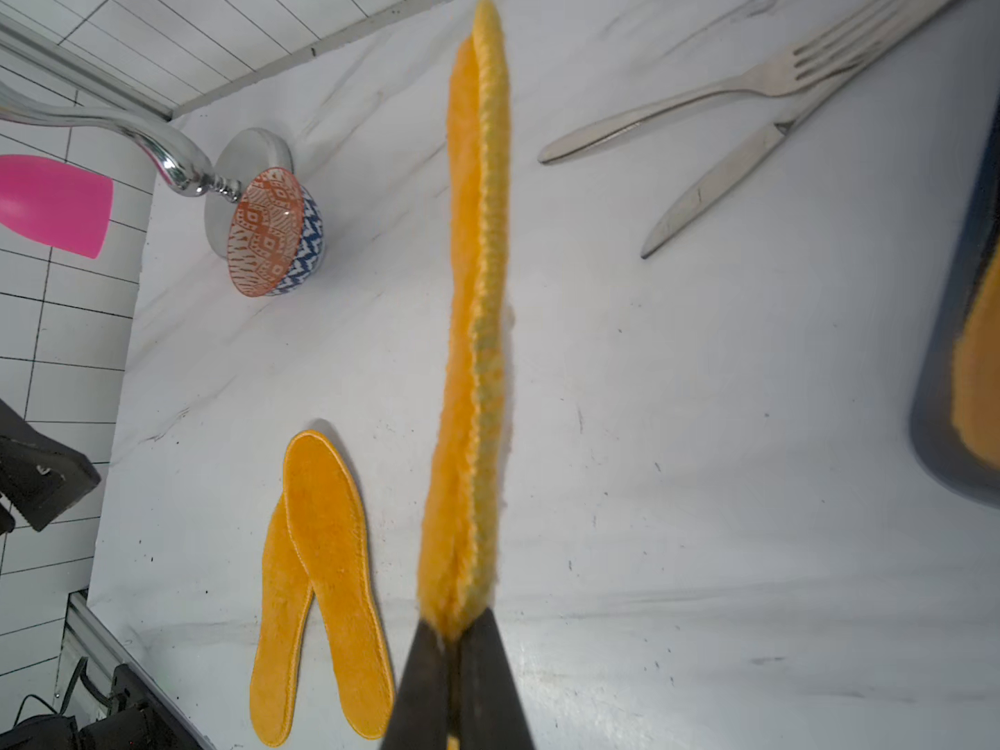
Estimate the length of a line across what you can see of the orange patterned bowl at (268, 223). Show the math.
Physical size ≈ 12.1 cm
Opposite edges: (268, 169), (279, 293)
Apparent size = √((279 − 268)² + (293 − 169)²) = 124 px
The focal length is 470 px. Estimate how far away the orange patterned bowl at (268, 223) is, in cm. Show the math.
Distance = focal length × physical size / apparent size = 470 × 12.1 / 124 = 45.9 cm
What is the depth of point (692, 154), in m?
0.28
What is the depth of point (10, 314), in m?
0.66
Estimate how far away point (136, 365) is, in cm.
69.8
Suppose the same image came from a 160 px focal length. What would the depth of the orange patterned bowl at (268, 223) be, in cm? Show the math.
Distance = focal length × physical size / apparent size = 160 × 12.1 / 124 = 15.6 cm
